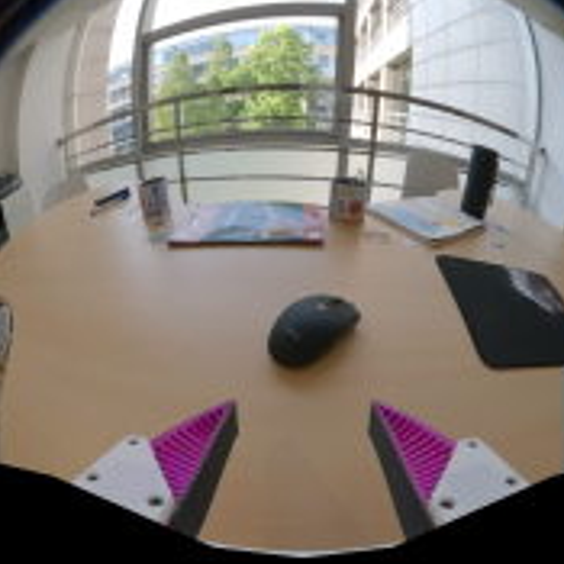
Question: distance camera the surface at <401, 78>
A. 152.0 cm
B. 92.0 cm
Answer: A

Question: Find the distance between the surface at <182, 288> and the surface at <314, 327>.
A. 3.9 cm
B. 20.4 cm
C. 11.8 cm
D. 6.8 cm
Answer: B

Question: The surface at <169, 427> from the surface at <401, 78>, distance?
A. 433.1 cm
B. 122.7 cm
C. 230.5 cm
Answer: C

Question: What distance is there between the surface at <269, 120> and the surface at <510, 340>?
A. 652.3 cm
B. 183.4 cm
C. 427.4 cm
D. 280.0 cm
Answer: B

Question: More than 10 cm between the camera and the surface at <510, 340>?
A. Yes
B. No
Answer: A

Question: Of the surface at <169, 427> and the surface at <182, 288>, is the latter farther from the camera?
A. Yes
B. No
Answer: A

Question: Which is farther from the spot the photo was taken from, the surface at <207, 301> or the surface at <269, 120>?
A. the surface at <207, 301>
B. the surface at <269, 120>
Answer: B

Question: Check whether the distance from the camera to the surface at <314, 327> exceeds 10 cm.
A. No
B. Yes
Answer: B

